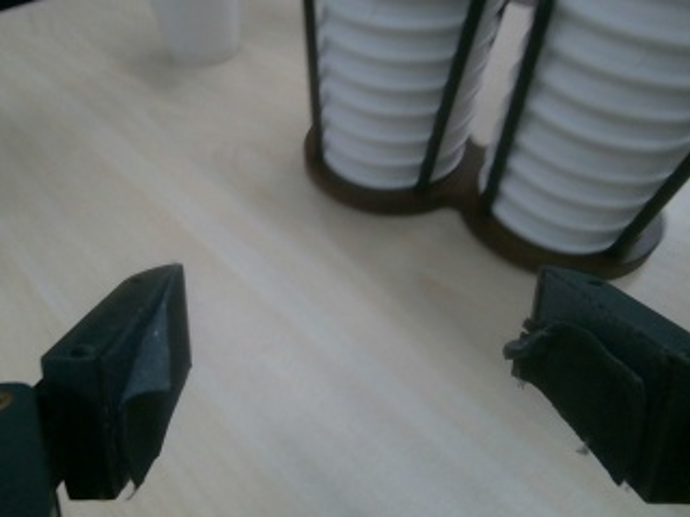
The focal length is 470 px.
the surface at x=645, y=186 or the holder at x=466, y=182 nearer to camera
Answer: Between the surface at x=645, y=186 and the holder at x=466, y=182, the one that comes first in depth is the surface at x=645, y=186.
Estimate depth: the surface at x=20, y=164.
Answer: The surface at x=20, y=164 is at a depth of 30.3 cm.
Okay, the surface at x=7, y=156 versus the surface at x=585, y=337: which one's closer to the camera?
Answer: In this photo, of the surface at x=7, y=156 and the surface at x=585, y=337, the one closer to the camera is the surface at x=585, y=337.
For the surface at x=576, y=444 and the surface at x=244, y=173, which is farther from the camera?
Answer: From the camera's viewpoint, the farther of the surface at x=576, y=444 and the surface at x=244, y=173 is the surface at x=244, y=173.
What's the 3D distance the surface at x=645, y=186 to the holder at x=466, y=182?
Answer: Straight-line distance, the surface at x=645, y=186 to the holder at x=466, y=182: 9.2 cm.
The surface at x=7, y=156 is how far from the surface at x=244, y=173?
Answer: As the crow flies, the surface at x=244, y=173 to the surface at x=7, y=156 is 17.1 cm.
